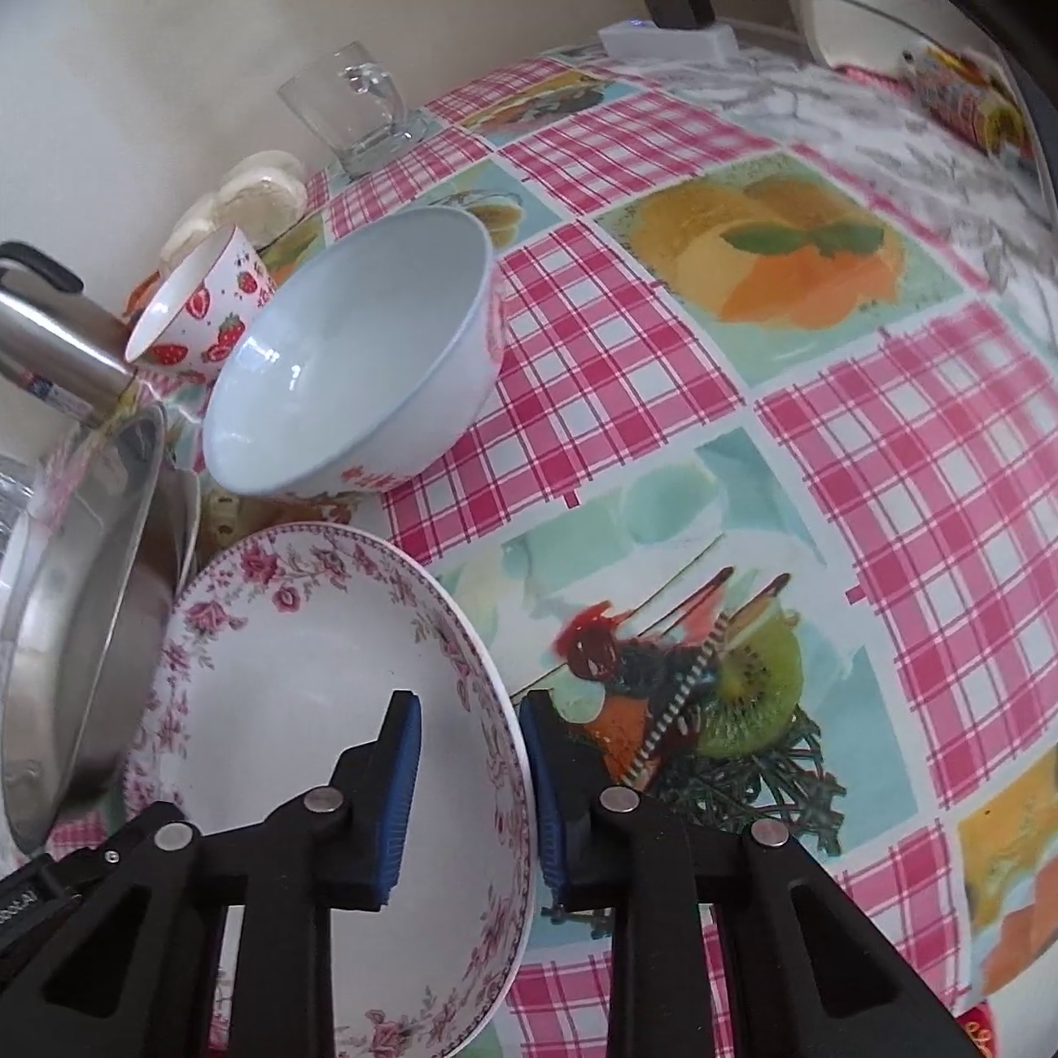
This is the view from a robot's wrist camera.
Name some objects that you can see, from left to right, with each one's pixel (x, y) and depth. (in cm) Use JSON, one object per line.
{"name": "stainless steel bowl", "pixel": [95, 614], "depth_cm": 22.9}
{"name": "white strawberry print cup", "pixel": [198, 314], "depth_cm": 22.7}
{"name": "white floral plate", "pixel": [288, 653], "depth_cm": 16.9}
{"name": "white bowl", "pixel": [369, 362], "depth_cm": 16.9}

